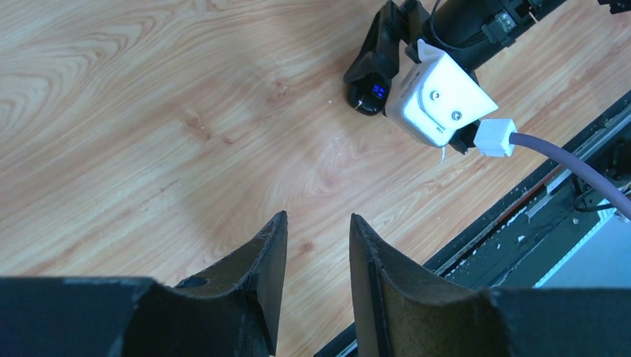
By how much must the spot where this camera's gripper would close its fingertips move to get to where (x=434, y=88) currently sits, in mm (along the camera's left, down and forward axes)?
(-70, -74, 43)

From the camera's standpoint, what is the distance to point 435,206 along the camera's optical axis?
411mm

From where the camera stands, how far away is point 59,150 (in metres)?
0.274

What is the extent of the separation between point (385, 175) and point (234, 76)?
199 millimetres

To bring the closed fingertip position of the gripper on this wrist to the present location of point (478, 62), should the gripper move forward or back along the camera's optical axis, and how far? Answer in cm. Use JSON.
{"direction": "forward", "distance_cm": 9.9}

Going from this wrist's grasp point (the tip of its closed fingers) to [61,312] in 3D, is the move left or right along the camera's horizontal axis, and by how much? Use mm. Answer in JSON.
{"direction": "left", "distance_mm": 24}

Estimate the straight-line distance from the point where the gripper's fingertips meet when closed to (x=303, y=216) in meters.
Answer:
0.207

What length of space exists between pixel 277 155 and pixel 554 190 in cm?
42.7

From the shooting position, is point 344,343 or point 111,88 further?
point 344,343

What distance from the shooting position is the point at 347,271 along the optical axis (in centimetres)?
37.8

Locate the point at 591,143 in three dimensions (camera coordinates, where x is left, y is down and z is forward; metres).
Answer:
(-0.424, -0.059, 0.499)

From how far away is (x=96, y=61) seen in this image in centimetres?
27.7

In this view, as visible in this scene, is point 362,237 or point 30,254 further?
point 30,254

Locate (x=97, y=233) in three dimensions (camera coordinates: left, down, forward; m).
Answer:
(0.204, 0.048, 0.290)

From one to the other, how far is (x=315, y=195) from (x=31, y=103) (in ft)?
0.868

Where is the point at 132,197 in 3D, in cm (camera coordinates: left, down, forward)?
(17.6, 1.5, 29.6)

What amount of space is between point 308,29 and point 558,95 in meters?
0.383

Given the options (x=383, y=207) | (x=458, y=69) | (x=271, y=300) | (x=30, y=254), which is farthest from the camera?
(x=383, y=207)

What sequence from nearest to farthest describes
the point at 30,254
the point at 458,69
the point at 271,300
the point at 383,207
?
the point at 271,300
the point at 458,69
the point at 30,254
the point at 383,207

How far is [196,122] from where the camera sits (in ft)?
1.012

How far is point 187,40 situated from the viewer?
0.298 meters

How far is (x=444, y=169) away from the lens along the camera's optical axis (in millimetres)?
410

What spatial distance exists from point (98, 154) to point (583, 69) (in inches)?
25.17

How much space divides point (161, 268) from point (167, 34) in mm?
221

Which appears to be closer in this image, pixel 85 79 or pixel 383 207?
pixel 85 79

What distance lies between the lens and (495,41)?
232 millimetres

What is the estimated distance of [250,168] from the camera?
12.99 inches
